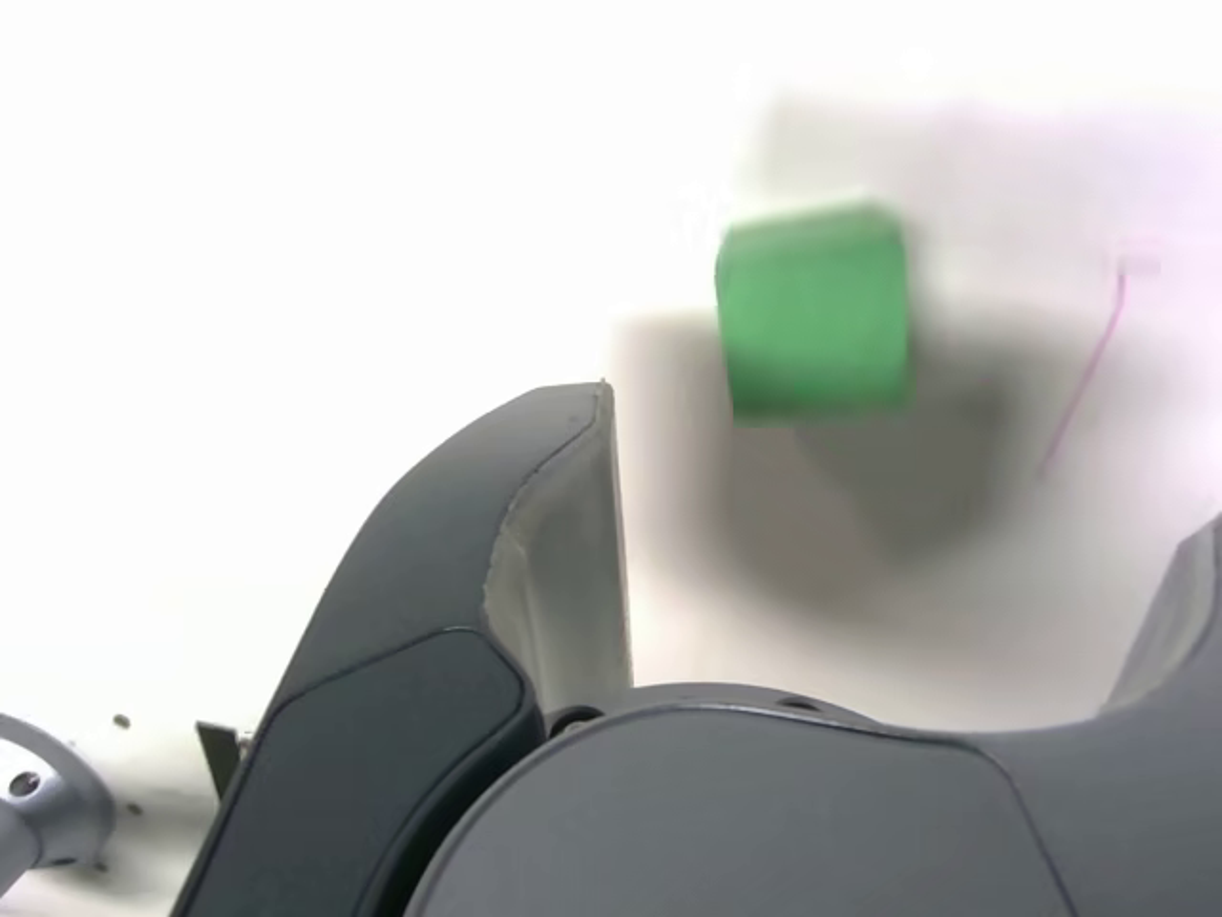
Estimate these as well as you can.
- What's the green cube at (816, 314)'s width?
- 40 millimetres
